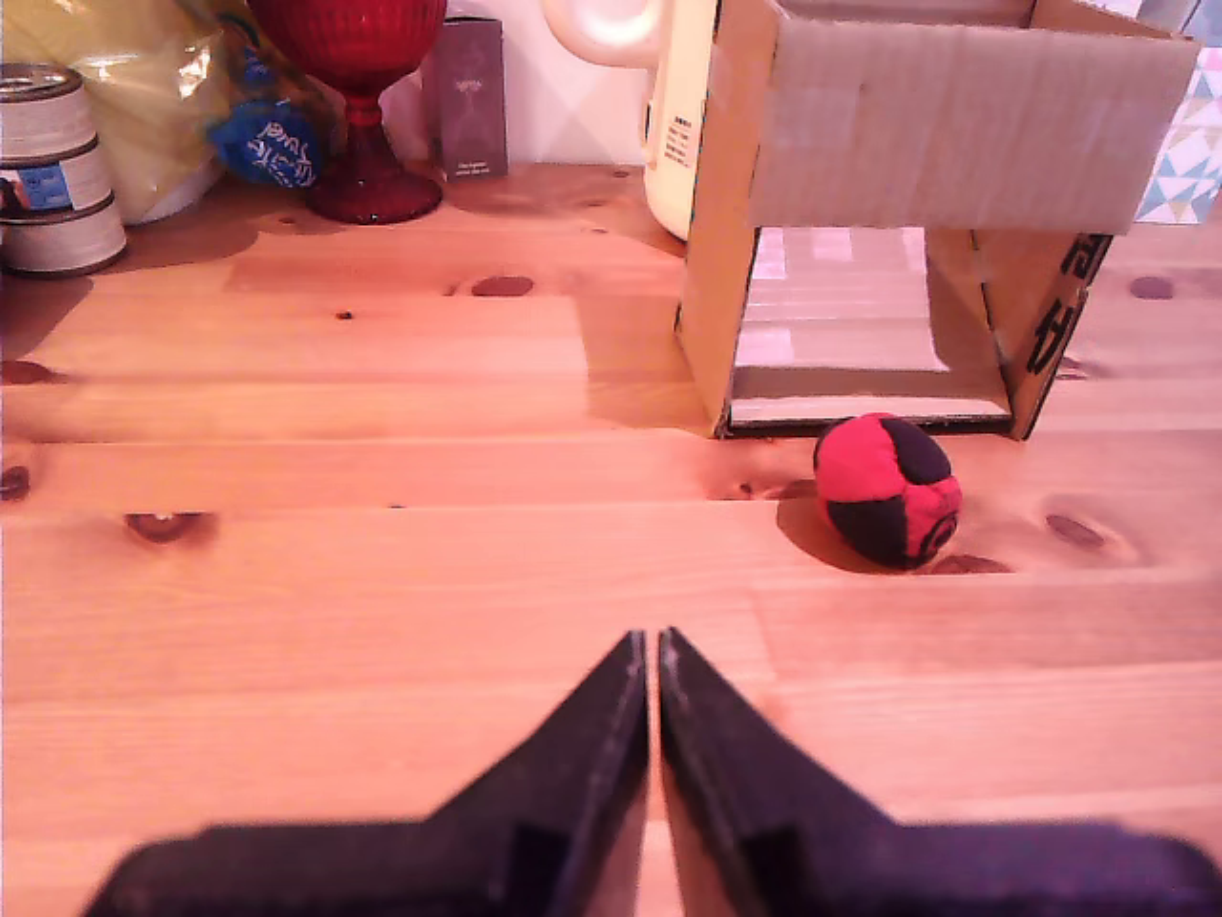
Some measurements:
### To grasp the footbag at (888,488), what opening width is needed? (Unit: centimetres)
6 centimetres

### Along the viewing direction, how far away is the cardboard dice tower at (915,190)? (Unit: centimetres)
33 centimetres

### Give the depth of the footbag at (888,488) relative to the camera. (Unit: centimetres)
32 centimetres

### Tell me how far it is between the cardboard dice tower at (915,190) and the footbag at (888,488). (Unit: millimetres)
115 millimetres

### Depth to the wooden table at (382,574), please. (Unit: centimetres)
32 centimetres

